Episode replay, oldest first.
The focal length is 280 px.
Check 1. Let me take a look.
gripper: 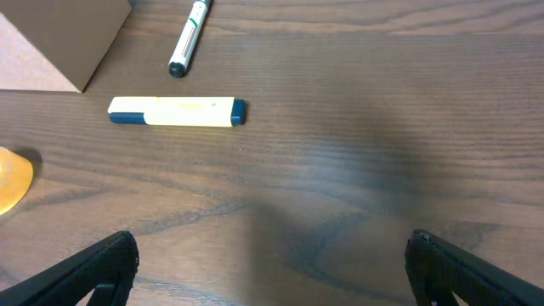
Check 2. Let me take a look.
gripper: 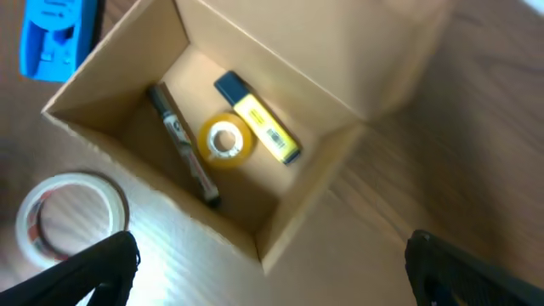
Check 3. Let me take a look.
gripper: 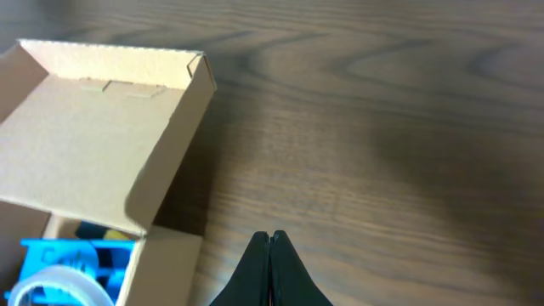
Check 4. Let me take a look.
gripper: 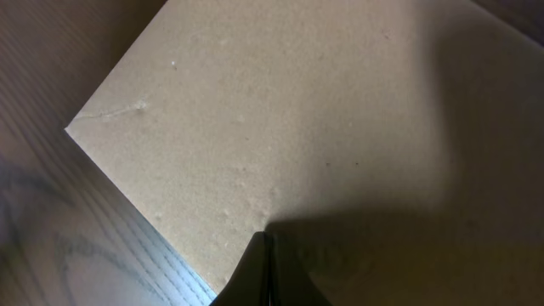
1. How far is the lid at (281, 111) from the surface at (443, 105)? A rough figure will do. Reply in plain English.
Roughly 6 cm in a straight line.
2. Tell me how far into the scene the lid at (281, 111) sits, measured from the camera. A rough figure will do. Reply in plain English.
I'd say 10 cm.
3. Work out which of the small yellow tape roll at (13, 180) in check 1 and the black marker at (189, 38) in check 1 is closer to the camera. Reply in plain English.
The small yellow tape roll is closer to the camera.
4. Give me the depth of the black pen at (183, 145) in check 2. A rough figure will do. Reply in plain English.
Somewhere near 28 cm.
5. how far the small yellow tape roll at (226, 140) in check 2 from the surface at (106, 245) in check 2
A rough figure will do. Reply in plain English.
Roughly 22 cm in a straight line.
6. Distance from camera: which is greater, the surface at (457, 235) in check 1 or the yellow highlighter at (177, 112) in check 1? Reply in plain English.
Looks like the yellow highlighter at (177, 112) in check 1.
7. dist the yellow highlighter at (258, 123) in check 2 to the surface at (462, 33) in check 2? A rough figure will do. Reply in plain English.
Looks like 28 cm.
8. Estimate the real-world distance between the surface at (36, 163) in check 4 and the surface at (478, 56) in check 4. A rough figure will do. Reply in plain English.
They're about 31 cm apart.
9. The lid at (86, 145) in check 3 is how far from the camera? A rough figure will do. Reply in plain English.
Around 22 cm.
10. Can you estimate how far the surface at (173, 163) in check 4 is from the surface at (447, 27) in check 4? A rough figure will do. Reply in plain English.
11 cm
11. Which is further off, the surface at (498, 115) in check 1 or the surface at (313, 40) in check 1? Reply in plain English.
The surface at (313, 40) in check 1, it's more distant.
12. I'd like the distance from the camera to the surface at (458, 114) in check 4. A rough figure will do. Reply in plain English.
About 9 cm from the camera.
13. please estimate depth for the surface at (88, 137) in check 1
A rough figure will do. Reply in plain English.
Around 24 cm.
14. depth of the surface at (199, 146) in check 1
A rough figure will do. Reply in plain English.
I'd estimate 22 cm.
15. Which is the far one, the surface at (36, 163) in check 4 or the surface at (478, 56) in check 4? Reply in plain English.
That would be the surface at (36, 163) in check 4.
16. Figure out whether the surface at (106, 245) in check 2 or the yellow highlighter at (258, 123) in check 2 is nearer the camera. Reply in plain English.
It looks like the surface at (106, 245) in check 2 is nearer.
